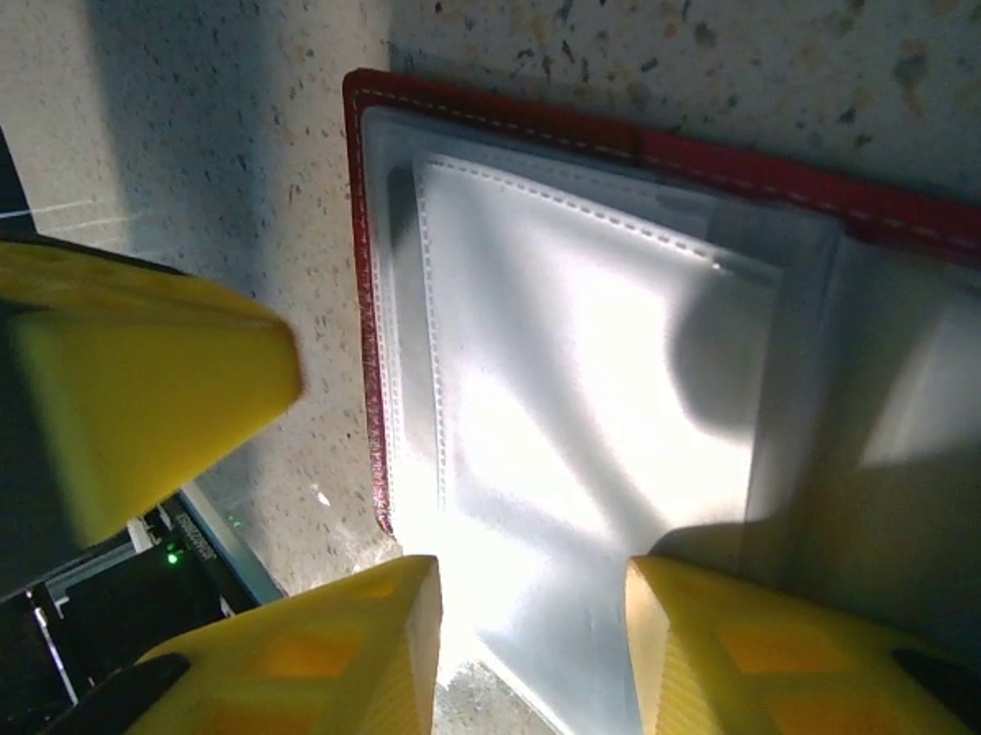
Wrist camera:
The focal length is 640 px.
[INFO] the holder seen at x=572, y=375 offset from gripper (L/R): right by 0.5 cm
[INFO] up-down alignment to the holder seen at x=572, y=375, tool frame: up by 3.1 cm
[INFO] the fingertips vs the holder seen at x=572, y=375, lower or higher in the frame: lower
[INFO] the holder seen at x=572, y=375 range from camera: 8.7 cm
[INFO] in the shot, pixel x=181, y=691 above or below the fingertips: below
